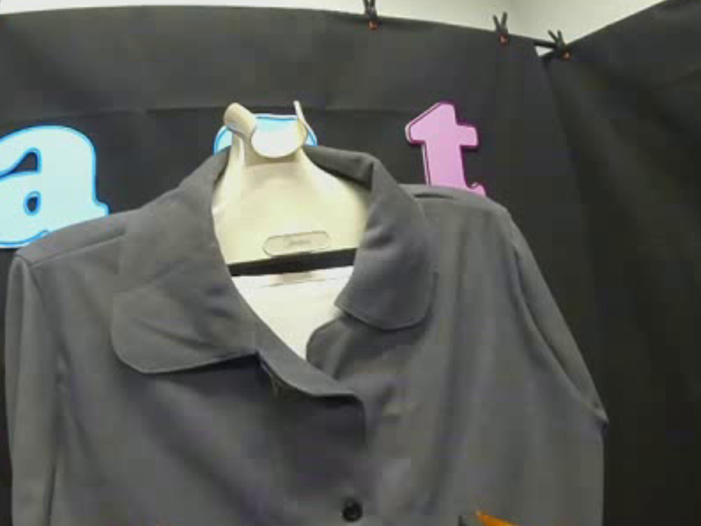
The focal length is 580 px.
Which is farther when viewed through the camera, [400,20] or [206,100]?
[400,20]

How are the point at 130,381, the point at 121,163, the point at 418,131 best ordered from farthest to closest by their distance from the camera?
the point at 418,131, the point at 121,163, the point at 130,381

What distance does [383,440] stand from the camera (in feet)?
1.20

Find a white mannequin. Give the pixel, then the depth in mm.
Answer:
[285,213], 424 mm

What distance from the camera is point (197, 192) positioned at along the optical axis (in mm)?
400

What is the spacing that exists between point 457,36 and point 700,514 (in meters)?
1.48

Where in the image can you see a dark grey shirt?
(315, 470)

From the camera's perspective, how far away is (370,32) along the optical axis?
4.297ft

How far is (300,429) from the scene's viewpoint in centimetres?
35.1

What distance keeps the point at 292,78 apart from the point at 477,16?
105.9 centimetres

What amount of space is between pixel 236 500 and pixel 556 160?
1.35 m

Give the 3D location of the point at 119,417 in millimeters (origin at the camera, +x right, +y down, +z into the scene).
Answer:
(-142, 108, 326)

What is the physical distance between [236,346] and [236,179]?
15.4cm

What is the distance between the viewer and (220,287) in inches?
14.30

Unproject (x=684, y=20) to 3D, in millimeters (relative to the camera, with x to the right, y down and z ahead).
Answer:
(834, -700, 1148)

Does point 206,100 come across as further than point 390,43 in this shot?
No

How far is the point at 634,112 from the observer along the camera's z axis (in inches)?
52.39

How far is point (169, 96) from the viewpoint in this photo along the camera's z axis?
107.6 cm

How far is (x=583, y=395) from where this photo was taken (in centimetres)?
43.4
